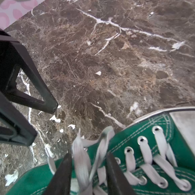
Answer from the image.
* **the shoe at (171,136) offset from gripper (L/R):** Right by 8.2 centimeters.
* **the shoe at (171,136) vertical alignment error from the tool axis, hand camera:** Up by 0.4 centimeters.
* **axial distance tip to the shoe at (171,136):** 1.8 centimeters.
